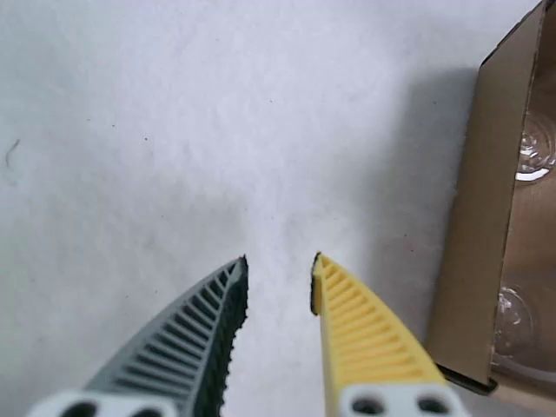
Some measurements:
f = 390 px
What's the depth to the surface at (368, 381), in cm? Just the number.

8.0

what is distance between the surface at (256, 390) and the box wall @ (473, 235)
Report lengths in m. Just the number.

0.107

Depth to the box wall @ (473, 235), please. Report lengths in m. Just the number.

0.153

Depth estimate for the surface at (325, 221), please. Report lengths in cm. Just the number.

17.8

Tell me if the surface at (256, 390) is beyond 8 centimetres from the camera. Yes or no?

yes

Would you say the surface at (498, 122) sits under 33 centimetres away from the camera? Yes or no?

yes

